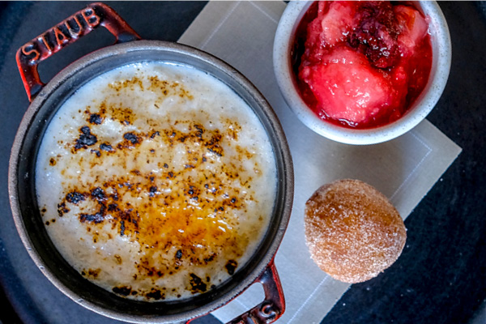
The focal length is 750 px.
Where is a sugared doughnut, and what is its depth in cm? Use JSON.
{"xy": [352, 231], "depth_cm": 29.5}
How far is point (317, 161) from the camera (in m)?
0.32
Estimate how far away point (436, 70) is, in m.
0.28
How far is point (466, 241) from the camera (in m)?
0.33
